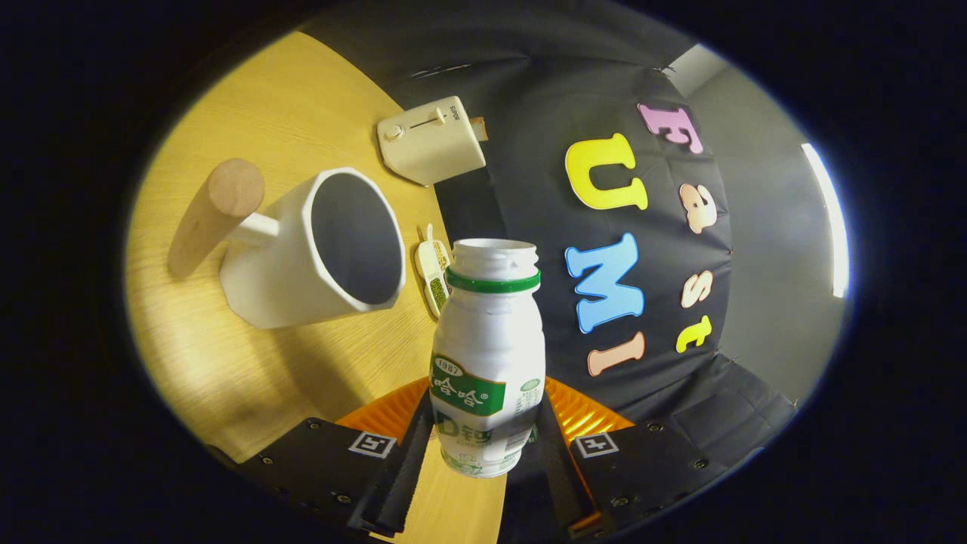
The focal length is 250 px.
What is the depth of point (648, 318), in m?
0.850
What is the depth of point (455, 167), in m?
0.505
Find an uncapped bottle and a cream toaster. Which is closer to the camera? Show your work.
Uncapped bottle: pixel (487, 355), depth: about 9.2 cm
Cream toaster: pixel (430, 140), depth: about 36.4 cm
Compare the depths: 9.2 < 36.4
Closer: uncapped bottle
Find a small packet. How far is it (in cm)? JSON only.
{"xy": [433, 273], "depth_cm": 50.2}
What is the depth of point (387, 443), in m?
0.065
